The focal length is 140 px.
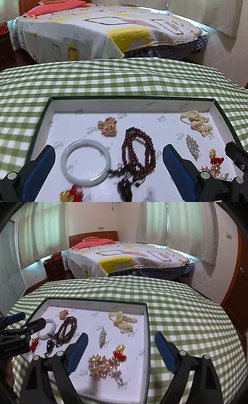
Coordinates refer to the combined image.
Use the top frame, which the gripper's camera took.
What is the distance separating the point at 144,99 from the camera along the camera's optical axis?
0.239m

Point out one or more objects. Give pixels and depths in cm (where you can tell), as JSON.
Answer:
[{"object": "shallow white tray", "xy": [131, 103], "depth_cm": 24.0}, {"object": "white jade bangle", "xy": [86, 162]}, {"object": "bed", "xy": [109, 29], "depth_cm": 45.1}]

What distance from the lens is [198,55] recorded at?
1494mm

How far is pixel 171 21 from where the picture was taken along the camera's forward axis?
3.401 ft

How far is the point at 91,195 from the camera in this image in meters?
0.139

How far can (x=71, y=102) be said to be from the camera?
225 millimetres

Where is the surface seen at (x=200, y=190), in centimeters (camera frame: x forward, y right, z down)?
(5.8, 4.6, 4.9)

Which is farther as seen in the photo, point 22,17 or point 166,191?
point 22,17

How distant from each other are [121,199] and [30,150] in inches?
5.18

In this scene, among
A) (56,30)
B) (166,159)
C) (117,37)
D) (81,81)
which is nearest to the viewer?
(166,159)

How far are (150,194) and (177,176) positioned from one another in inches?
3.60

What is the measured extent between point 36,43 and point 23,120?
38.49 inches

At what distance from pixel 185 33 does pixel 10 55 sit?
6.861 feet

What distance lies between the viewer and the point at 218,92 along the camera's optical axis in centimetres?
34.1

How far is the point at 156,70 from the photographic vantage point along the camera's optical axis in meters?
0.432

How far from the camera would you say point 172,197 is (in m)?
0.144

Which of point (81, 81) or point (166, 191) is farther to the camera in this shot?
point (81, 81)

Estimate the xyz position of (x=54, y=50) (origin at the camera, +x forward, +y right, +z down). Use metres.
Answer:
(0.693, -0.391, -0.298)
